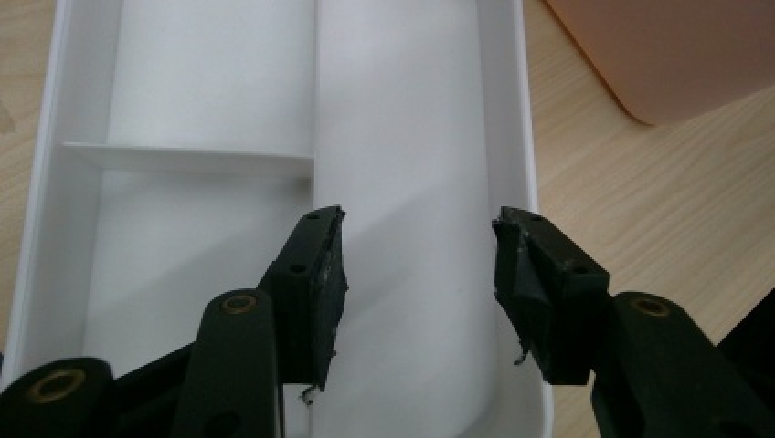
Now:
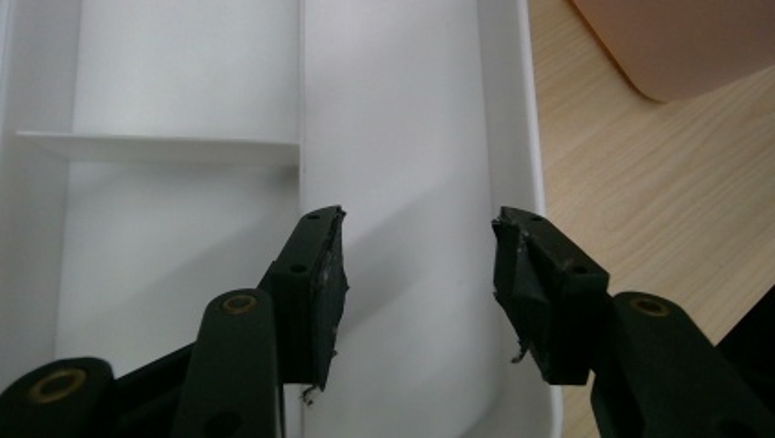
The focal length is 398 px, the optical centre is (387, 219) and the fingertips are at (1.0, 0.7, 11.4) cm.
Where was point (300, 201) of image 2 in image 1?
[309, 207]
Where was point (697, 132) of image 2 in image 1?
[686, 154]
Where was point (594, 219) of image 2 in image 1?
[587, 234]
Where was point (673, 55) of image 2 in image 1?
[661, 82]
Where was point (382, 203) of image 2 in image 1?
[385, 208]
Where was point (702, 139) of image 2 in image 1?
[691, 161]
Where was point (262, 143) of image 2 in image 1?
[278, 156]
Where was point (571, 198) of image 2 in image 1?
[565, 213]
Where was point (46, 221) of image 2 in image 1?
[81, 223]
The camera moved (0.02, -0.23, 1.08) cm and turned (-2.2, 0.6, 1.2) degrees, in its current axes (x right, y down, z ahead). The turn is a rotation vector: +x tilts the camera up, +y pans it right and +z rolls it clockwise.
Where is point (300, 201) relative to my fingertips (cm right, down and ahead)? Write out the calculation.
In image 1: (309, 207)
Lens distortion: small
Without the rotation = (309, 207) rotated by (2.2, -0.6, -1.2) degrees = (304, 193)
Disparity in y = 193 - 201 = -8 px, too small to triangulate
Estimated depth ~ 10.7 cm
Right of the camera = (x - centre x) * depth / focal length = (300 - 387) * 10.7 / 398 = -2.3 cm
Down from the camera = (y - centre y) * depth / focal length = (201 - 219) * 10.7 / 398 = -0.5 cm
From the fingertips = (right, down, depth) - fingertips = (-2.3, -0.5, 10.7) - (1.0, 0.7, 11.4) = (-3.3, -1.2, -0.7) cm
If I closed now, would that point be between the fingertips? maybe
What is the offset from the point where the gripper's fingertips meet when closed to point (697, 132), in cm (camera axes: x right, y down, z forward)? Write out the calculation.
In image 1: (686, 154)
Lens distortion: small
Without the rotation = (686, 154) rotated by (2.2, -0.6, -1.2) degrees = (680, 133)
Disparity in x = 680 - 697 = -17 px
Pixels from centre = 680 - 387 = 293 px
Depth = (focal length * move right - pixels from centre * move ahead) / disparity = (398 * 0.02 - 293 * 1.08) / (-17) = (7.96 - 316.44) / (-17) = -308.48 / (-17) = 18.1 cm
Right of the camera = (x - centre x) * depth / focal length = (697 - 387) * 18.1 / 398 = 14.1 cm
Down from the camera = (y - centre y) * depth / focal length = (132 - 219) * 18.1 / 398 = -4.0 cm
From the fingertips = (right, down, depth) - fingertips = (14.1, -4.0, 18.1) - (1.0, 0.7, 11.4) = (13.1, -4.7, 6.7) cm
If I closed now, would that point be between the fingertips? no
